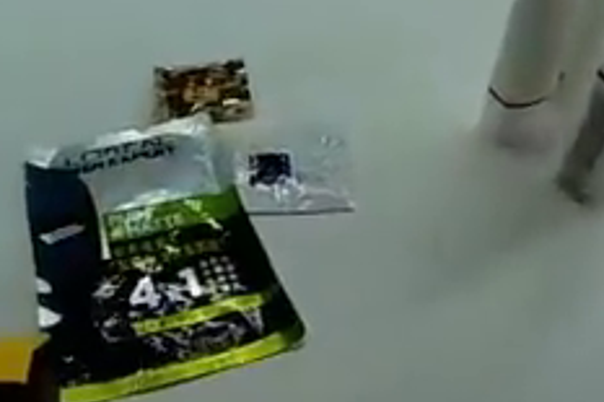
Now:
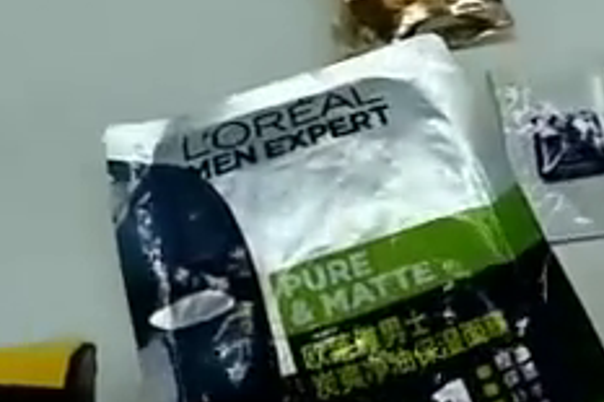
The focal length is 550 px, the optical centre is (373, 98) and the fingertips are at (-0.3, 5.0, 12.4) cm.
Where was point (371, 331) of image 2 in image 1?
[149, 243]
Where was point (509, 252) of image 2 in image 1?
[224, 214]
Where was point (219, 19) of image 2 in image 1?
[91, 99]
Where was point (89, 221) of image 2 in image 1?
[7, 191]
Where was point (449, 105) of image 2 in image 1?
[206, 148]
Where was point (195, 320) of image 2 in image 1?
[63, 237]
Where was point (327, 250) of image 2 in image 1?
[134, 206]
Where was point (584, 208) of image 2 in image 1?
[272, 198]
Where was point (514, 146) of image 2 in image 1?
[237, 169]
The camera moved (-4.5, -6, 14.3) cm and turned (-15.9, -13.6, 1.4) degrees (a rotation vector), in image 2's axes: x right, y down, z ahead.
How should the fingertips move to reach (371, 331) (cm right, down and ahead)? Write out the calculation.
Same point in image 1: (149, 243)
Lens distortion: noticeable, but triangulation still works here
Corrected for the turn = (149, 243) rotated by (15.9, 13.6, -1.4) degrees = (297, 86)
Disparity in y = 86 - 331 = -245 px
Pixels from centre = 86 - 98 = -12 px
Depth = (focal length * move down - pixels from centre * move ahead) / disparity = (550 * (-6) - (-12) * 14.3) / (-245) = (-3300 - (-171.6)) / (-245) = -3128.4 / (-245) = 12.8 cm
Right of the camera ~ -0.1 cm
Down from the camera ~ 5.8 cm
From the fingertips = (right, down, depth) - fingertips = (-0.1, 5.8, 12.8) - (-0.3, 5.0, 12.4) = (0.2, 0.8, 0.4) cm
Between the fingers? yes
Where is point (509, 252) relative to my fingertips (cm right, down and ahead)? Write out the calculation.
Same point in image 1: (224, 214)
Lens distortion: small
Corrected for the turn = (224, 214) rotated by (15.9, 13.6, -1.4) degrees = (361, 60)
Disparity in y = 60 - 252 = -192 px
Pixels from centre = 60 - 98 = -38 px
Depth = (focal length * move down - pixels from centre * move ahead) / disparity = (550 * (-6) - (-38) * 14.3) / (-192) = (-3300 - (-543.4)) / (-192) = -2756.6 / (-192) = 14.4 cm
Right of the camera ~ 3.7 cm
Down from the camera ~ 4.3 cm
From the fingertips = (right, down, depth) - fingertips = (3.7, 4.3, 14.4) - (-0.3, 5.0, 12.4) = (4.0, -0.7, 2.0) cm
Between the fingers? no
